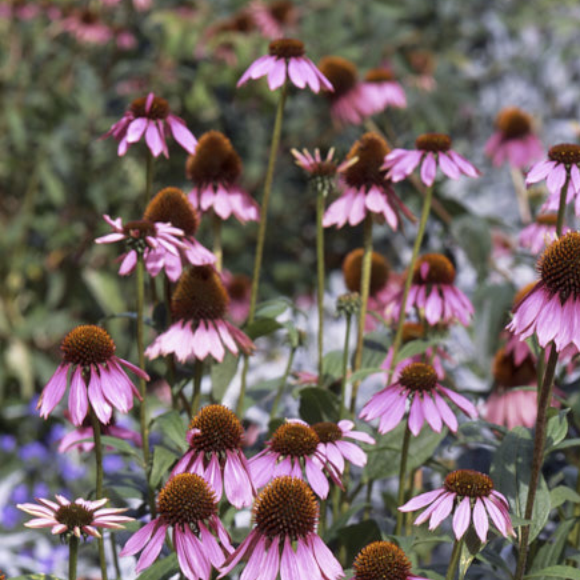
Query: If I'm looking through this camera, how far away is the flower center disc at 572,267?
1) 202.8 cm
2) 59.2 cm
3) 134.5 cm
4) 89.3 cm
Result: 4
